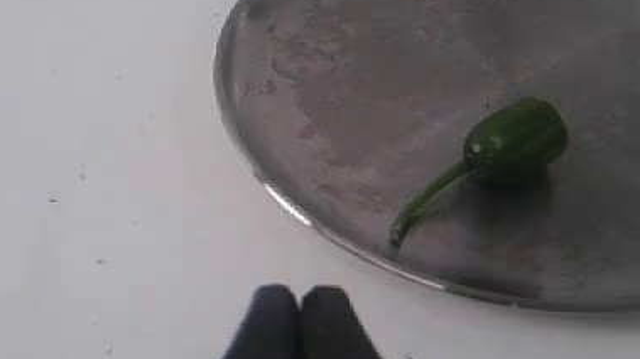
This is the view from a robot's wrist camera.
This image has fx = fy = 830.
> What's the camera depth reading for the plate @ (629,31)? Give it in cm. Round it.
39
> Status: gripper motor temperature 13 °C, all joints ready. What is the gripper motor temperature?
13 °C
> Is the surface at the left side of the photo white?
Yes, it's white.
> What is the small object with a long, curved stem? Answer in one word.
Pepper
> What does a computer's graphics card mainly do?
It processes and renders images for display on a screen.
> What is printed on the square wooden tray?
The tray is round and metal, not square and wooden.
